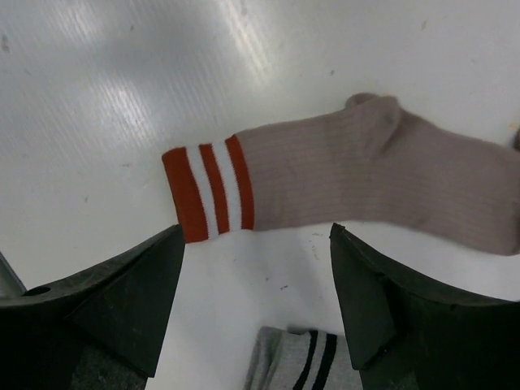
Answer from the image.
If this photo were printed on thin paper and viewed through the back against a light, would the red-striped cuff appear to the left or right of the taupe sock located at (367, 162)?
right
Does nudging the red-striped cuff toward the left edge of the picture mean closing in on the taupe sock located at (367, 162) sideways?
no
